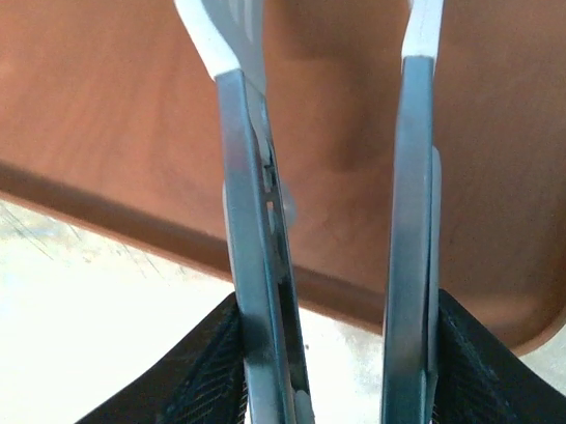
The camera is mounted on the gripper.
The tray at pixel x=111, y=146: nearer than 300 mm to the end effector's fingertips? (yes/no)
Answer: Yes.
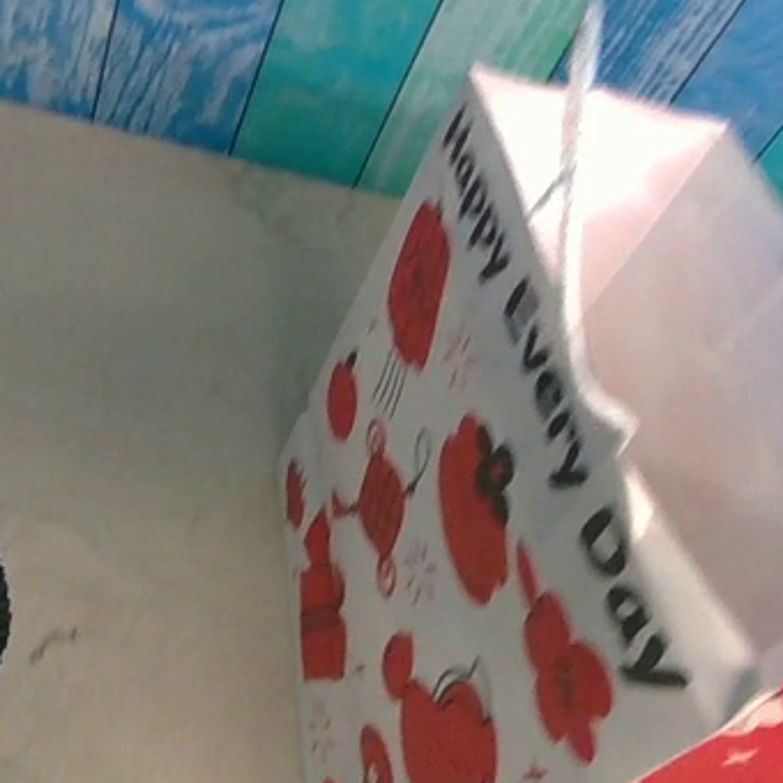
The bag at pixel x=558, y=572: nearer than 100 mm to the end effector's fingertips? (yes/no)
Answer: No.
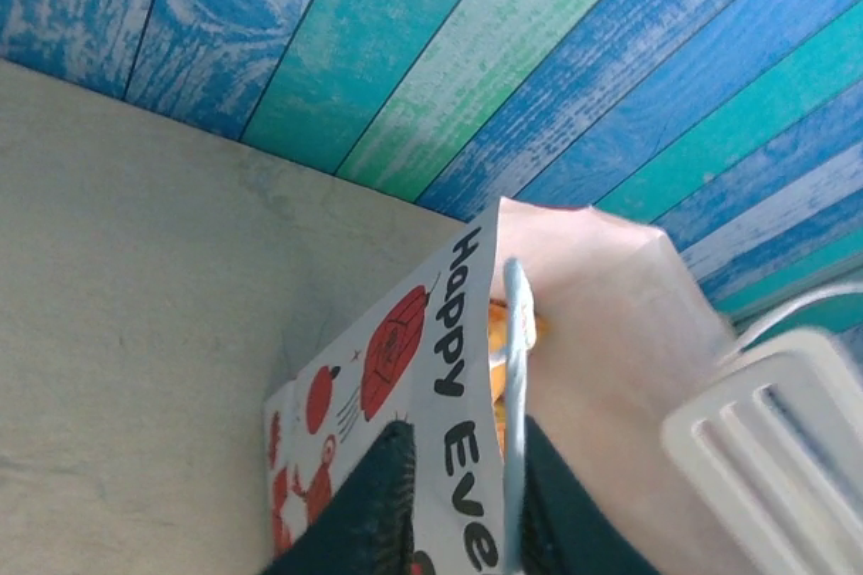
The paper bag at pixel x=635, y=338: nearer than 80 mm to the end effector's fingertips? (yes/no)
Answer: No.
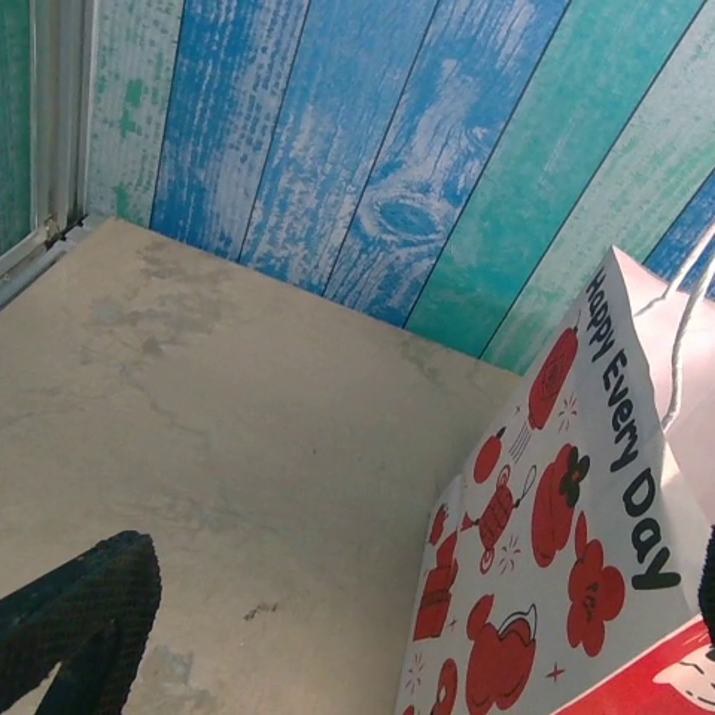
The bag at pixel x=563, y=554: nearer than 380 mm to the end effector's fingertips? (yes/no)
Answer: Yes.
